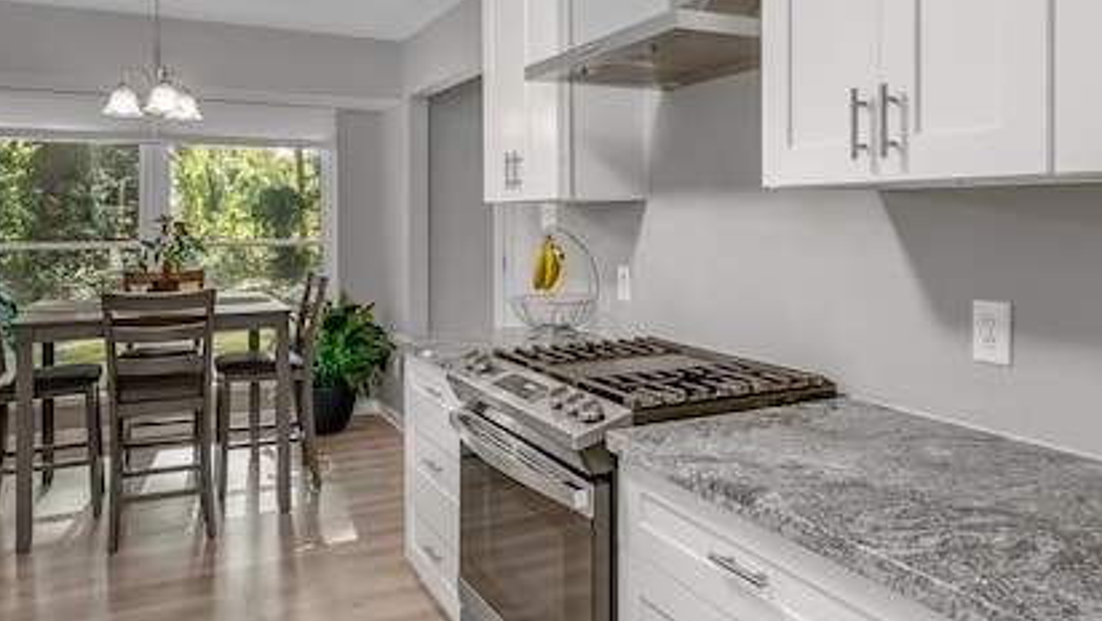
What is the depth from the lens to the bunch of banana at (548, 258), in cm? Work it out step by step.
Edges: (549, 232), (541, 291)
True span parallel to the image plane ≈ 22.0 cm
Apparent span = √((549 - 541)² + (291 - 232)²) = 60 px
Focal length ≈ 820 px
Distance from the camera = focal length × true span / apparent span = 820 × 22.0 / 60 = 300.7 cm
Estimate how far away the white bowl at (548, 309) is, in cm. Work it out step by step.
Edges: (511, 306), (595, 306)
True span parallel to the image plane ≈ 29.9 cm
Apparent span = 595 - 511 = 84 px
Distance from the camera = focal length × true span / apparent span = 820 × 29.9 / 84 = 291.9 cm
